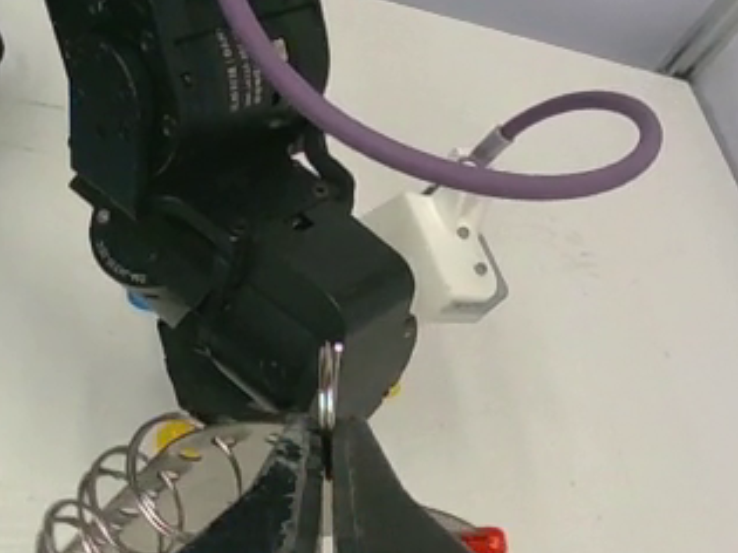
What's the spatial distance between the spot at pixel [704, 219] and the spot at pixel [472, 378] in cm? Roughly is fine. approx. 35 centimetres
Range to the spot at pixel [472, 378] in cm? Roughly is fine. approx. 61 centimetres
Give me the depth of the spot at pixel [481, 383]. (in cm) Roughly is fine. approx. 61 centimetres
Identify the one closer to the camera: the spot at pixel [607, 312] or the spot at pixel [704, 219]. the spot at pixel [607, 312]
